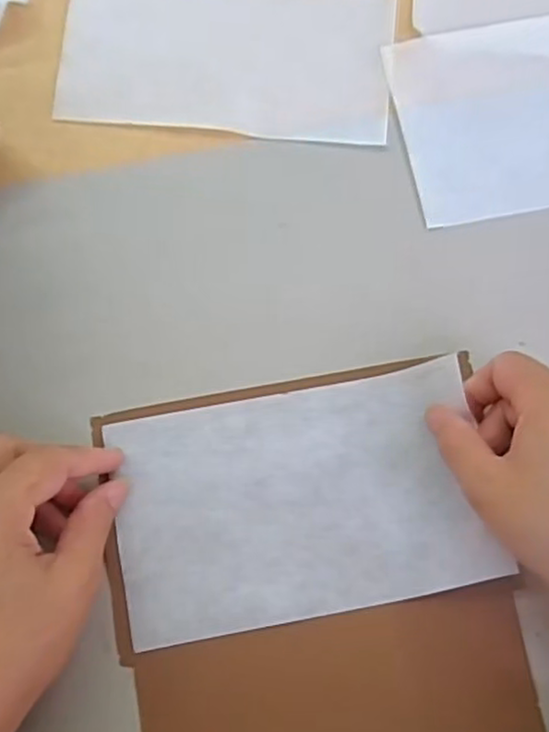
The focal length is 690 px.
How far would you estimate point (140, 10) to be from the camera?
16.95 inches

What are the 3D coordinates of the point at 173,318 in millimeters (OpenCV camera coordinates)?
(-52, -22, 368)

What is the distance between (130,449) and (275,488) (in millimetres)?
74

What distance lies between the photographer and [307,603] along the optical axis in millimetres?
311

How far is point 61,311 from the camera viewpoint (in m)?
0.37

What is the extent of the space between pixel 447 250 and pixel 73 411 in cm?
21.1

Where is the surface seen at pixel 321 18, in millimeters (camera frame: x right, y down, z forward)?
(27, -188, 427)

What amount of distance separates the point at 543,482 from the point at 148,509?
0.18 metres

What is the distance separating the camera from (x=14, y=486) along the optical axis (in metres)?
0.27

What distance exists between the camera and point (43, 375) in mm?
358

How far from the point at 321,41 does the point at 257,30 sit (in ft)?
0.12

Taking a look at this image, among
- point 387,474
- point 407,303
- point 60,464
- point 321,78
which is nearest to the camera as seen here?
point 60,464

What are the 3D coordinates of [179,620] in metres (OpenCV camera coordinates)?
(-0.044, 0.119, 0.308)

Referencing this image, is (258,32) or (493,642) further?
(258,32)

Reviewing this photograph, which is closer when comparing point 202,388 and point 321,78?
point 202,388

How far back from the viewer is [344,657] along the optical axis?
30.3 centimetres

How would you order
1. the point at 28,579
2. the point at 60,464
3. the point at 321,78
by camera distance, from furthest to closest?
the point at 321,78 > the point at 60,464 > the point at 28,579

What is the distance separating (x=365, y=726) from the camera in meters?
0.29

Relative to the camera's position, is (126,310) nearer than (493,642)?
No

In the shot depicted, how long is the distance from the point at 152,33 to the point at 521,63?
8.01 inches

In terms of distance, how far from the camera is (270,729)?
0.957 feet

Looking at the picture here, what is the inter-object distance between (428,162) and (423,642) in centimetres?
25.1

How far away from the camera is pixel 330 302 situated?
0.37m
